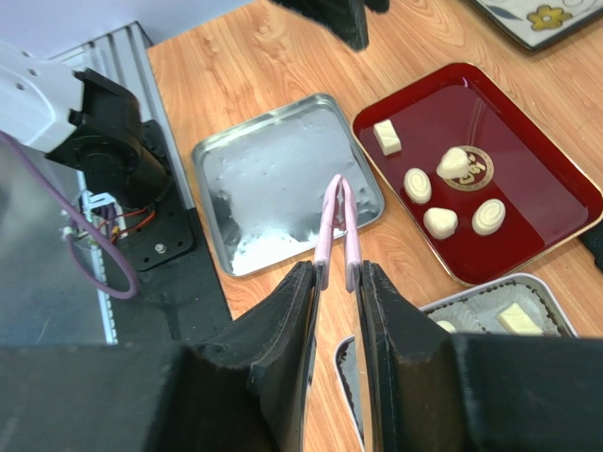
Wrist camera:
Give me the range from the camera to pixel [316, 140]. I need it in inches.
18.7 inches.

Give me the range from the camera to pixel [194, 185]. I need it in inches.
19.3 inches.

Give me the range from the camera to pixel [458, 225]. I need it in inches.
15.5 inches.

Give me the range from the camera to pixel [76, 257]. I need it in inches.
18.8 inches.

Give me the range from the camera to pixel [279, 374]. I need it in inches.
3.3 inches.

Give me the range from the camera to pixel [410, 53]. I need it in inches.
19.6 inches.

